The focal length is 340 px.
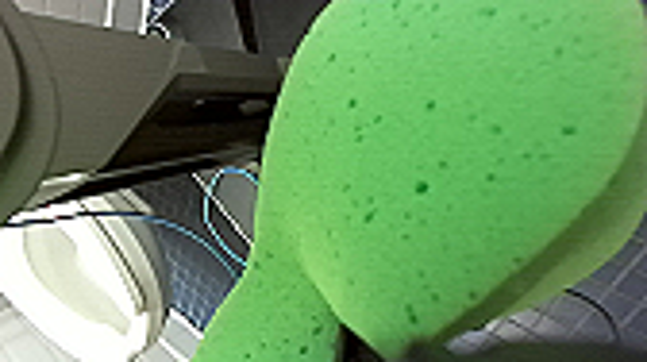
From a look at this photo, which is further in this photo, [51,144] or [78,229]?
[78,229]

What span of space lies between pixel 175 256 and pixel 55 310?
350 millimetres

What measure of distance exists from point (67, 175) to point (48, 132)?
0.127 ft

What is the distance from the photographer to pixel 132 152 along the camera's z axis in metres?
0.18

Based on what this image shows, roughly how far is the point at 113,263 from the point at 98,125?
21.50 inches

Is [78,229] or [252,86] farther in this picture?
[78,229]

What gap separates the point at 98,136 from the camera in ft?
0.53

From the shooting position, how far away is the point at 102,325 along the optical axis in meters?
0.75

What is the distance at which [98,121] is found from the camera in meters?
0.16

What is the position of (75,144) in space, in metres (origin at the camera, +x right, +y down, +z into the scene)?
(-0.109, -0.018, 0.153)

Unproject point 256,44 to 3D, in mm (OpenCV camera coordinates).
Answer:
(-96, -230, 552)

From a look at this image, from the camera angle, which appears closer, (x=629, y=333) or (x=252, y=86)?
(x=252, y=86)

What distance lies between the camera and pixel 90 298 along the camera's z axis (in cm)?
80.8

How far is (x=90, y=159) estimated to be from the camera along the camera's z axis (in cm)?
15.7

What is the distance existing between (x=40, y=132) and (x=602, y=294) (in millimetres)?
855

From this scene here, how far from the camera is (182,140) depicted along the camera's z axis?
0.21 metres

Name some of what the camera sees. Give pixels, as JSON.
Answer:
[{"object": "bright green sponge", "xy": [452, 167]}, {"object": "blue cable", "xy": [229, 202]}]

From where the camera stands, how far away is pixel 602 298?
633 millimetres
